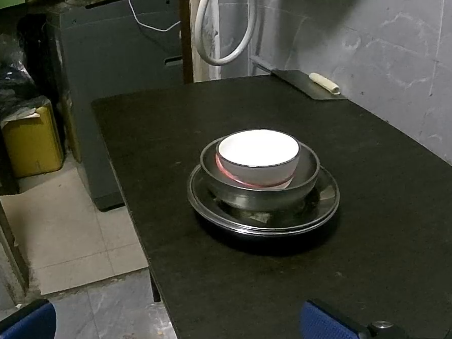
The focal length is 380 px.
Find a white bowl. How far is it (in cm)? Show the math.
Pixel: (263, 157)
Opposite edges: (217, 150), (297, 163)
Apparent size = sqrt((297 - 217)^2 + (163 - 150)^2) = 81 px
Real size: about 8.3 cm
Distance from the camera = focal length * real size / apparent size = 380 * 8.3 / 81 = 38.9 cm
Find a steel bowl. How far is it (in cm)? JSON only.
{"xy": [231, 192], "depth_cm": 36.6}
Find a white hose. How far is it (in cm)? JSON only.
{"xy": [231, 56], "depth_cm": 92.3}
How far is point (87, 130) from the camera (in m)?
1.426
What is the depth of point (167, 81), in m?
1.398
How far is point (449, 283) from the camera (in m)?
0.306
